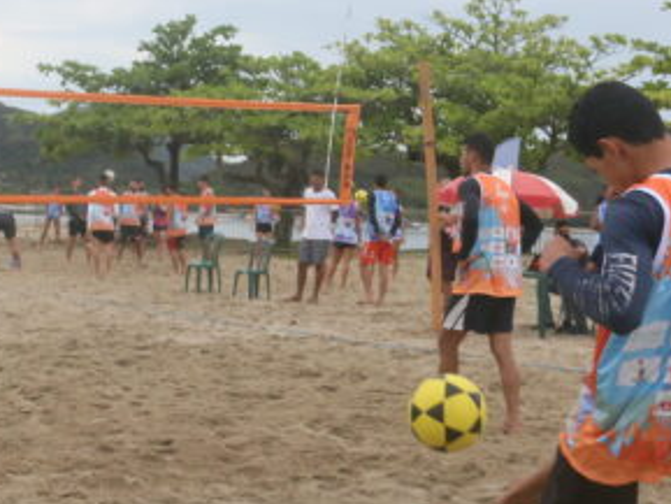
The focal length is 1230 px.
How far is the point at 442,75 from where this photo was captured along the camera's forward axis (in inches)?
1407

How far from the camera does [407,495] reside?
4751 mm

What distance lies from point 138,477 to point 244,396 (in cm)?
210

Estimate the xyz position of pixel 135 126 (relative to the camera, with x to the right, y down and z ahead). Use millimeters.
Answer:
(-5313, -3354, 32450)

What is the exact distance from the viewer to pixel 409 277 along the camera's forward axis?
63.4 feet

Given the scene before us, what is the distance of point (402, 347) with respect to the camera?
9.42 metres

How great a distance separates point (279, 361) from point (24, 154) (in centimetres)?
3726

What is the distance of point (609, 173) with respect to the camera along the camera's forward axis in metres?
2.65

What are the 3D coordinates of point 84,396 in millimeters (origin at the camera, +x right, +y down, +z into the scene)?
(-1345, 775, 6480)

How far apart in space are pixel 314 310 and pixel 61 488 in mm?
8101

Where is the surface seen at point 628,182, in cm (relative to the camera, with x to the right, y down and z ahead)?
(59, -14, 265)

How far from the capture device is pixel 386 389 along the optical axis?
7307 millimetres

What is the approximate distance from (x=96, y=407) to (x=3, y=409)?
18.7 inches

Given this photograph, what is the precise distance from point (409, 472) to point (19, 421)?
190cm

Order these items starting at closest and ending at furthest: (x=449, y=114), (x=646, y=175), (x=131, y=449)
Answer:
(x=646, y=175) → (x=131, y=449) → (x=449, y=114)

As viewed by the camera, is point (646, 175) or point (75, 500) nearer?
point (646, 175)

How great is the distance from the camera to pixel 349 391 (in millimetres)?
7158

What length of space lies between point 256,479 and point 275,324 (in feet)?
19.4

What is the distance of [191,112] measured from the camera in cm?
3307

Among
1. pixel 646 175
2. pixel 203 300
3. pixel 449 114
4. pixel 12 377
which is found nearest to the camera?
pixel 646 175

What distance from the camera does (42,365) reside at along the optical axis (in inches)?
294

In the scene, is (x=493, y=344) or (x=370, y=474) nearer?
(x=370, y=474)

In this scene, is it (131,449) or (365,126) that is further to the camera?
(365,126)
